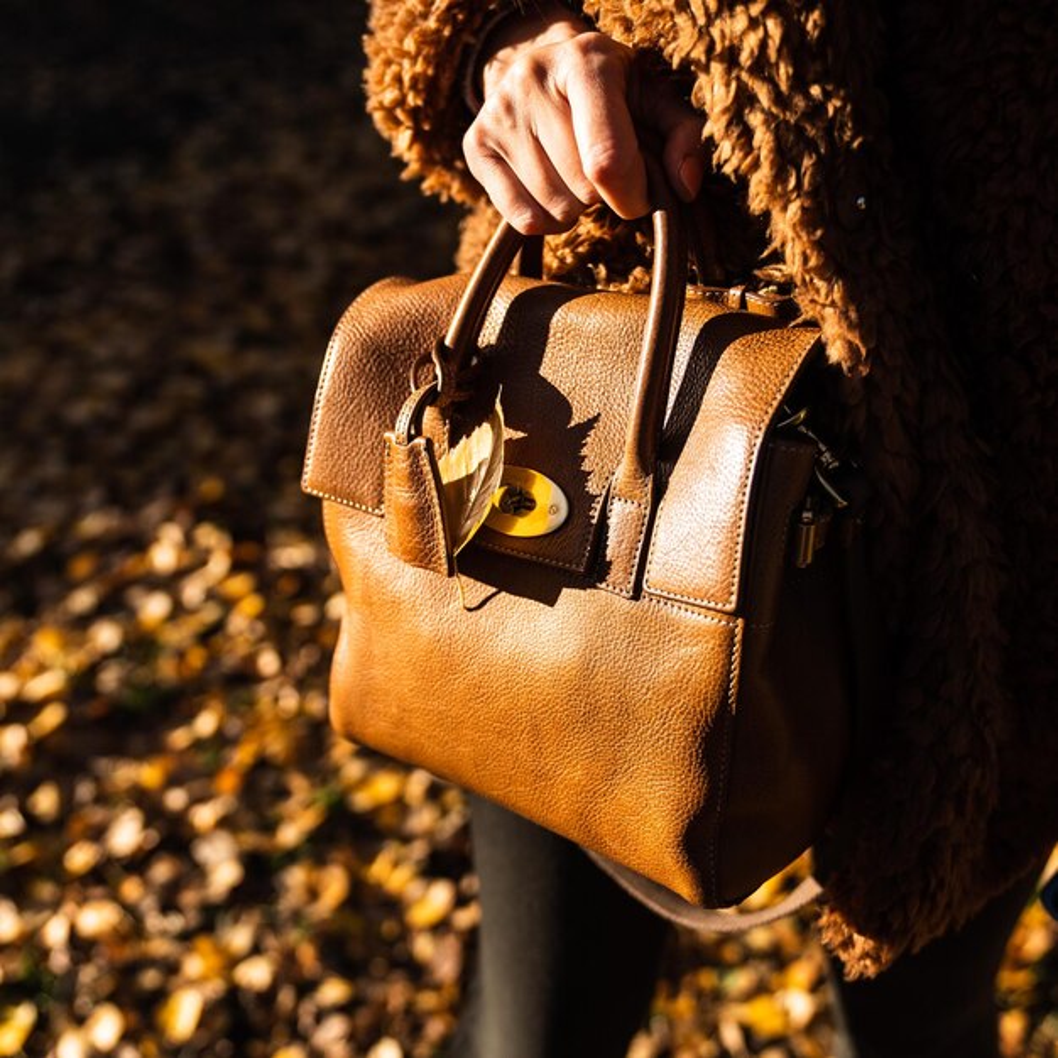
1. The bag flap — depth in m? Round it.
roughly 0.74 metres
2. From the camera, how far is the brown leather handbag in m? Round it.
roughly 0.71 metres
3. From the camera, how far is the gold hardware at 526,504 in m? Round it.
roughly 0.73 metres
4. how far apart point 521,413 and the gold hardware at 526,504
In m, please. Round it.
roughly 0.04 metres
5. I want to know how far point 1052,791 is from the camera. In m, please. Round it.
roughly 0.74 metres
